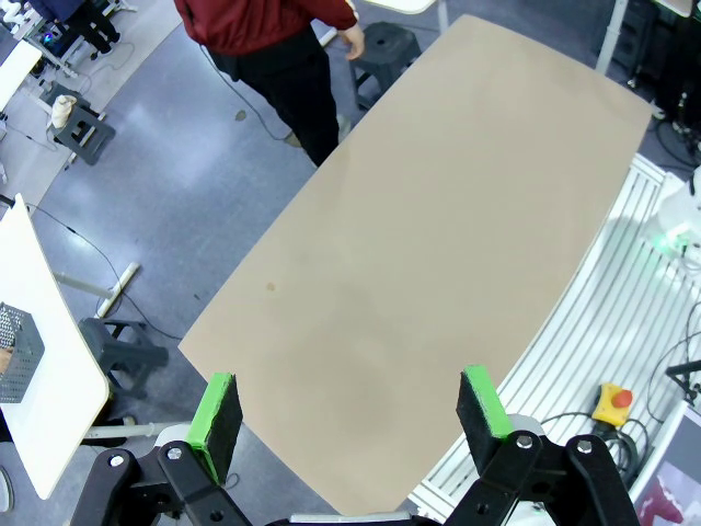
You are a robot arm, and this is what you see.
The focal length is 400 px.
### Quick one: depth of the spot at (291, 247) (inches)? Tell me briefly.
Roughly 34.3 inches.

### What's the camera's distance to the spot at (133, 100) (inches)? Tell me briefly.
104.9 inches or so.

### Answer this for the image: the spot at (31, 170) closer to the camera than the spot at (383, 362)? Write 1 for yes and 0 for no.
0

### The spot at (37, 433) is how far from the camera (inches)? Tell me briefly.
I'd estimate 36.6 inches.

